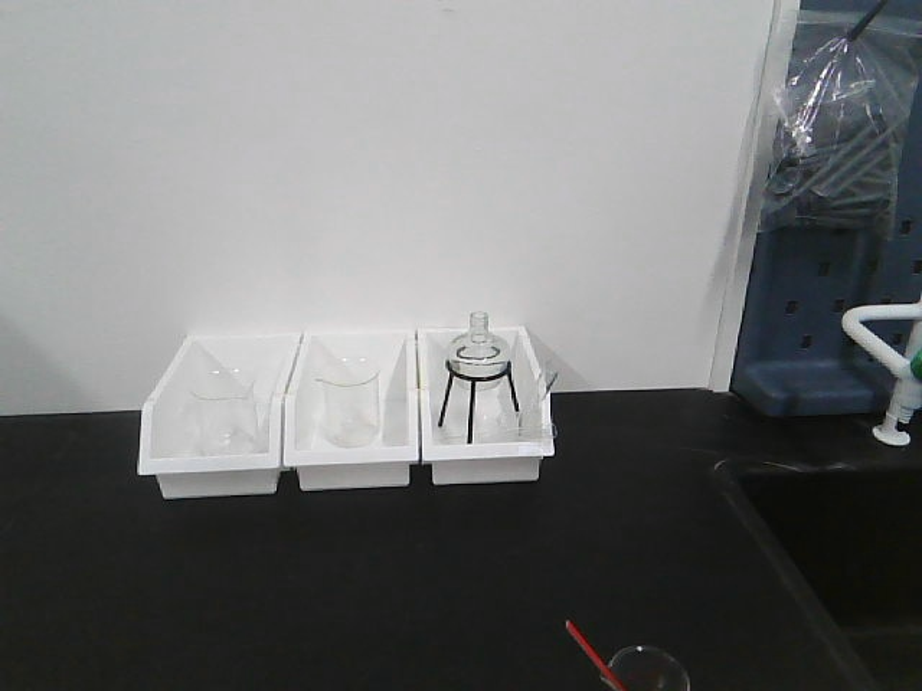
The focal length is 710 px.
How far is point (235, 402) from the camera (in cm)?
100.0
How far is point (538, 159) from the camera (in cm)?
91.9
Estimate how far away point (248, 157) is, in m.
0.89
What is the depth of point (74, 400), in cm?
101.0
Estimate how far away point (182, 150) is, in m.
0.89
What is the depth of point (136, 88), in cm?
85.1
